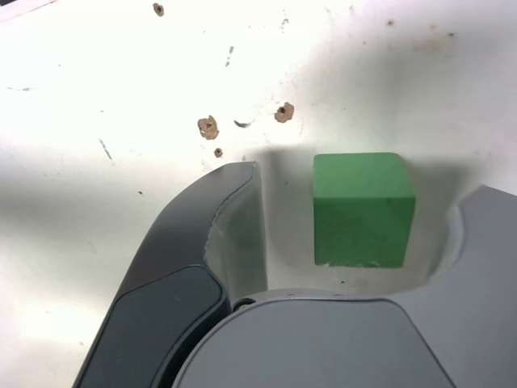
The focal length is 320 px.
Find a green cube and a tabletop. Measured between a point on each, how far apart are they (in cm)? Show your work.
Green cube: pixel (363, 206), depth ≈ 12.6 cm
Tabletop: pixel (209, 127), depth ≈ 16.2 cm
Gap in the image plane ≈ 7.8 cm
Depth gap = 16.2 - 12.6 = 3.6 cm
Straight-line distance = √(gap in the image plane² + depth gap²) = √(7.8² + 3.6²) = 8.6 cm
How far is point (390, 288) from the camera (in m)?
0.207
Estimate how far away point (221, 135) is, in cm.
16.4
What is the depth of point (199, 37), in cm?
13.9
